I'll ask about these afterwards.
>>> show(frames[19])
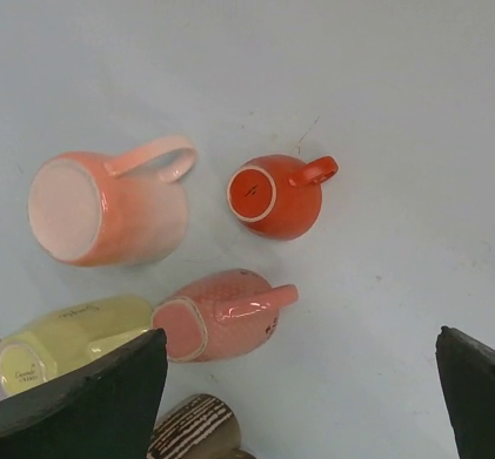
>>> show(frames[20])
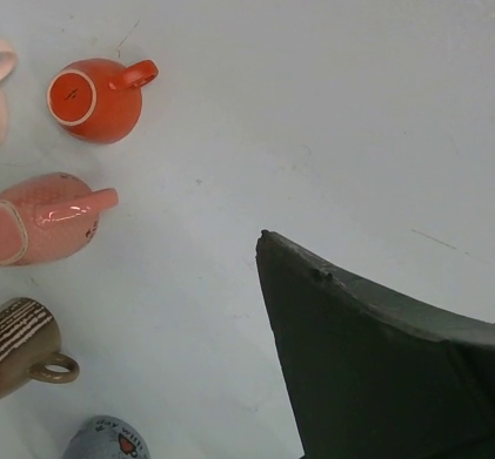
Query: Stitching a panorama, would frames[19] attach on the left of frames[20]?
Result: yes
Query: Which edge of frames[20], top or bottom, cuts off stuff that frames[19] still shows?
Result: top
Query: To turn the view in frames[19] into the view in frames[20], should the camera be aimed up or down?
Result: down
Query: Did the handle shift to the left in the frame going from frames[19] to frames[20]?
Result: yes
